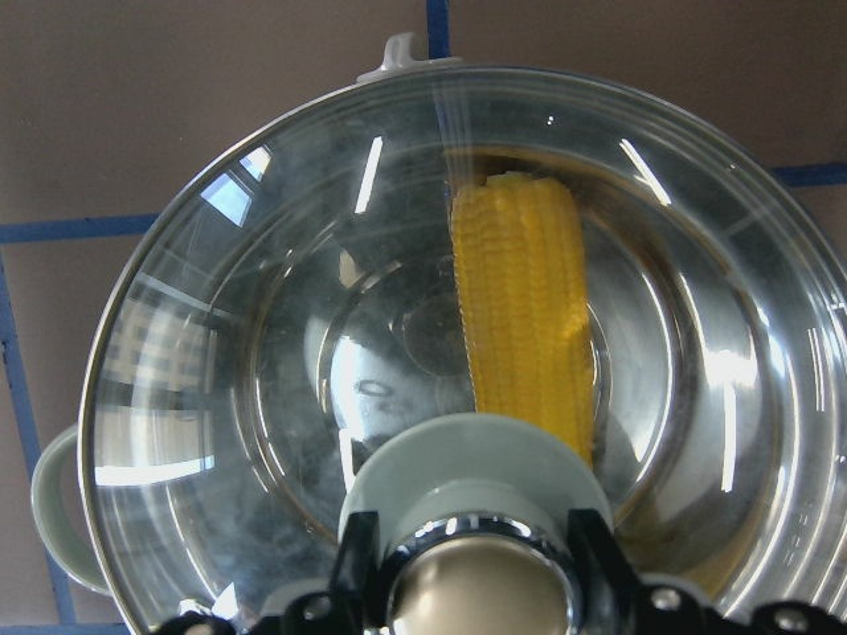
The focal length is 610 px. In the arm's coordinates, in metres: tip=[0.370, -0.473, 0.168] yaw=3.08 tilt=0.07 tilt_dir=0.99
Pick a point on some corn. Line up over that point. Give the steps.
Corn: pixel (519, 257)
Where the gripper would land: (473, 543)
Gap right in the picture ≈ 0.020 m
Gap up in the picture ≈ 0.070 m
Picture right, in the arm's axes = (cos(yaw), sin(yaw)) = (cos(3.08), sin(3.08)) = (-0.998, 0.062)
Picture up, in the arm's axes = (-sin(yaw), cos(yaw)) = (-0.062, -0.998)
Move = gap right × picture right + gap up × picture up = 0.020 × (-0.998, 0.062) + 0.070 × (-0.062, -0.998) = (-0.024, -0.069) m
New position = tip + move = (0.370, -0.473) + (-0.024, -0.069) = (0.346, -0.542) m
Length of the move = √((-0.024)² + (-0.069)²) = 0.073 m
Lined up to begin with (within 0.02 m)? 0.073 ≥ 0.02, so no
